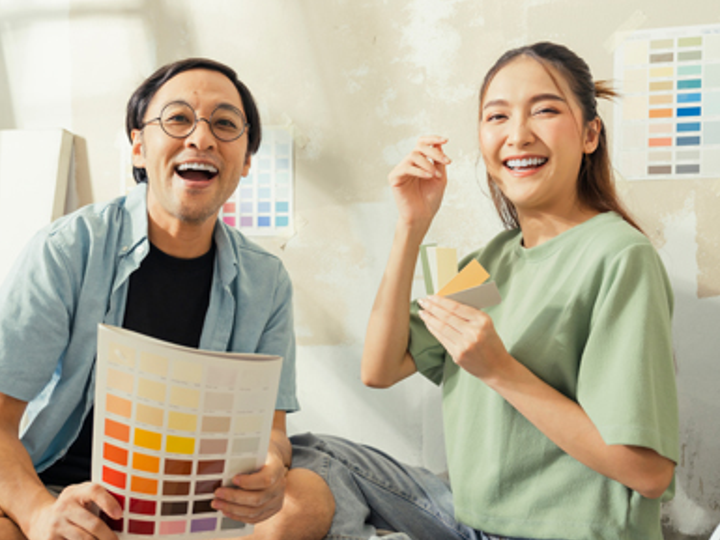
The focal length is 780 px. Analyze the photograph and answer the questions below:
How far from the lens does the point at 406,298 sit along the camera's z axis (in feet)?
4.83

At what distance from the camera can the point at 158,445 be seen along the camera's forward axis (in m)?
0.98

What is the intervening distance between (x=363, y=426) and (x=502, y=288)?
0.80m

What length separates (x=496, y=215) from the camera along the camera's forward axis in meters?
2.03

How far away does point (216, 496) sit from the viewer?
1.05 meters

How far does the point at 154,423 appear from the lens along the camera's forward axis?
3.18 feet

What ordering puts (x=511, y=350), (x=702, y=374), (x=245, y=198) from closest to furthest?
(x=511, y=350), (x=702, y=374), (x=245, y=198)

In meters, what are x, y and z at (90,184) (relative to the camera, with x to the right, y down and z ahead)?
(-0.81, -0.26, 2.34)

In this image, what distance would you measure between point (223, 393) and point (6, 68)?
6.18 ft

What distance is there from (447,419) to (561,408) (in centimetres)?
30

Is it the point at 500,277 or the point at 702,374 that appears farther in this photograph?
the point at 702,374

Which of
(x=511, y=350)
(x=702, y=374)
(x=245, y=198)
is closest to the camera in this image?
(x=511, y=350)

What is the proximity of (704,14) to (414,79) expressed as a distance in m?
0.70

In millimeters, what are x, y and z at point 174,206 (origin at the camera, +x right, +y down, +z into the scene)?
(-346, -118, 1456)

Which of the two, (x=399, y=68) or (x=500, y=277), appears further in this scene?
(x=399, y=68)

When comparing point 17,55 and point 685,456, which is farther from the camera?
point 17,55

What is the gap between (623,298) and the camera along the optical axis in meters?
1.26

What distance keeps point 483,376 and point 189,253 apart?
25.4 inches

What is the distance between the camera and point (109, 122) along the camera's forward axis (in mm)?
2320

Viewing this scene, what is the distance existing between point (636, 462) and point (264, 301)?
0.77m

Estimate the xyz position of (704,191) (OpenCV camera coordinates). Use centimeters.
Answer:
(81, -18, 187)

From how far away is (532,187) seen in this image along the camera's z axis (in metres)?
1.39

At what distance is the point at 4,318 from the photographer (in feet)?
4.34
